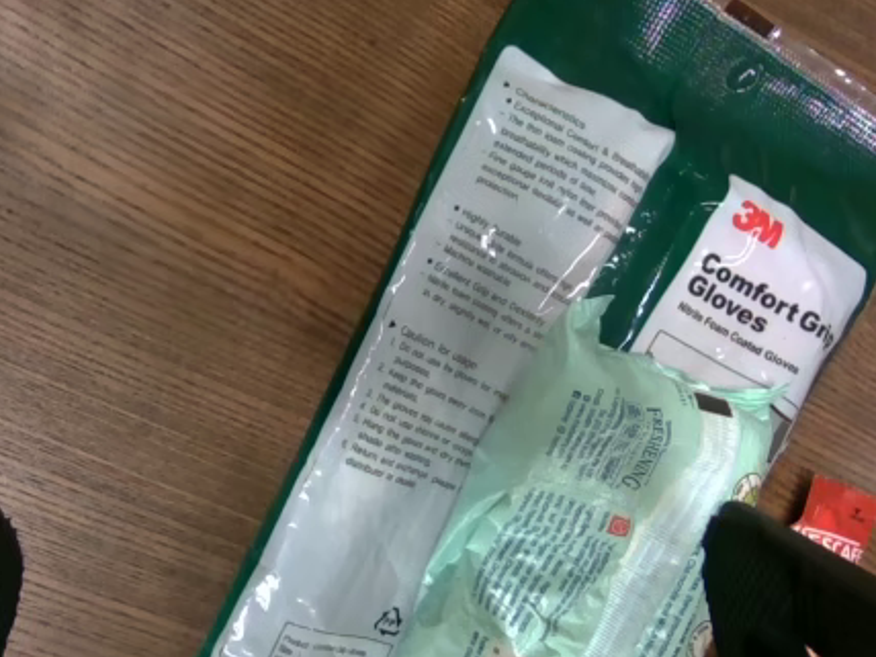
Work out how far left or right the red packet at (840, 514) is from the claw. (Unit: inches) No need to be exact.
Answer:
My estimate is 6 inches to the right.
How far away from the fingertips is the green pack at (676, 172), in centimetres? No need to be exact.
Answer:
My estimate: 13 centimetres.
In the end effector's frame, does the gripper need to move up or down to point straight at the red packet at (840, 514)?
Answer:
Move down.
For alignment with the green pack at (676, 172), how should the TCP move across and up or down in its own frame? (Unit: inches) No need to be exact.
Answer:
The gripper should go 3 inches to the right and 1 inch up.
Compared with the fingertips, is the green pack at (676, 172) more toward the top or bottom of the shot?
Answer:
The green pack at (676, 172) is nearer the top of the shot than the fingertips.
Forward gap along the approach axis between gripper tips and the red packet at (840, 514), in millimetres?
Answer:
It's 82 millimetres.
